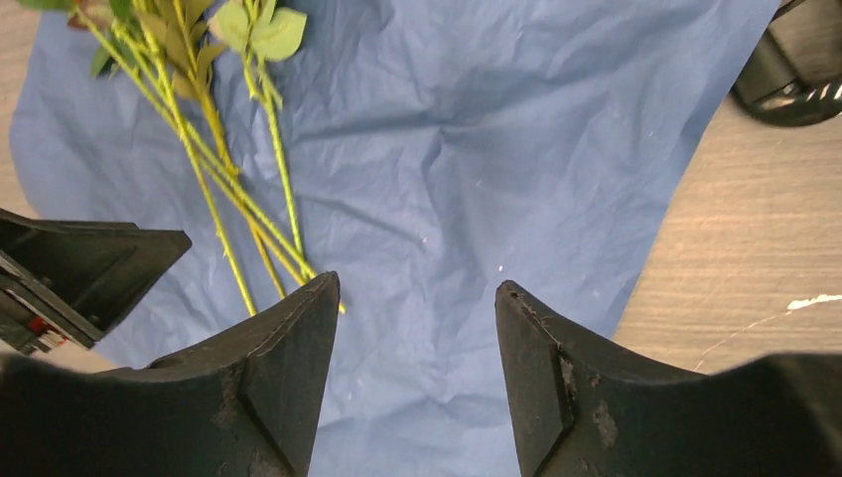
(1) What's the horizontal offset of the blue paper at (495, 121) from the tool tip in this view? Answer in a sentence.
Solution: Taken left-right from the claw, the blue paper is located 1.9 inches to the right.
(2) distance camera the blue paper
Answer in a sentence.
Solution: From the lens, the blue paper is about 10.8 inches away.
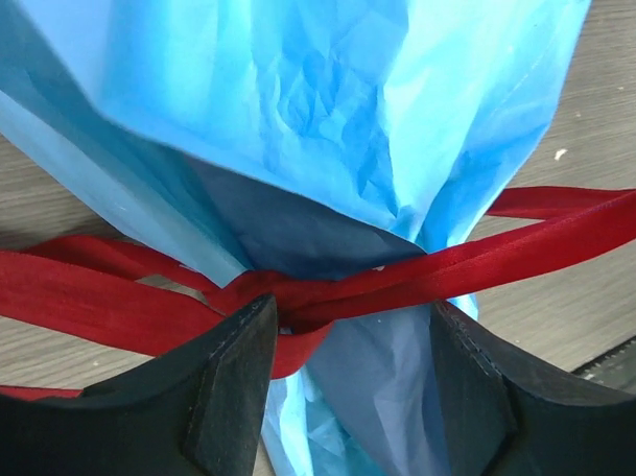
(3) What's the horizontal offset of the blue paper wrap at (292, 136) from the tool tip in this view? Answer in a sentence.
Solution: Taken left-right from the claw, the blue paper wrap is located 0.6 inches to the left.
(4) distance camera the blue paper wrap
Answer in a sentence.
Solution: From the lens, the blue paper wrap is about 5.0 inches away.
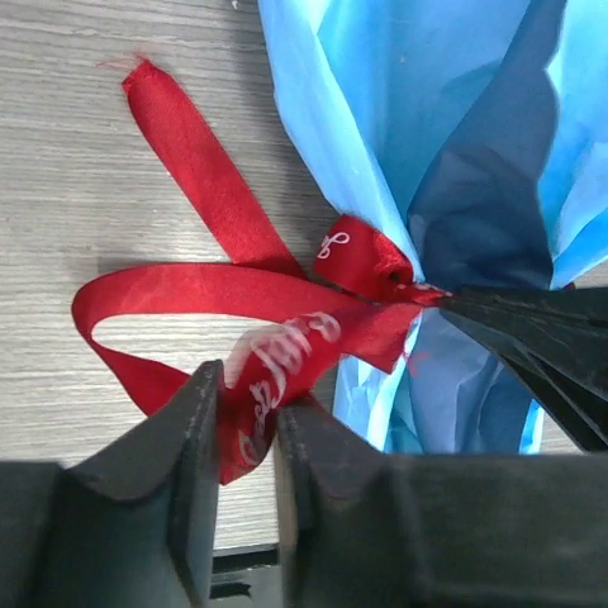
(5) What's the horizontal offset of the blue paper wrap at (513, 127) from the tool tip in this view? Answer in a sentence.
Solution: Taken left-right from the claw, the blue paper wrap is located 3.8 inches to the right.
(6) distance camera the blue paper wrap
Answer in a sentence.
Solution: From the lens, the blue paper wrap is about 7.6 inches away.
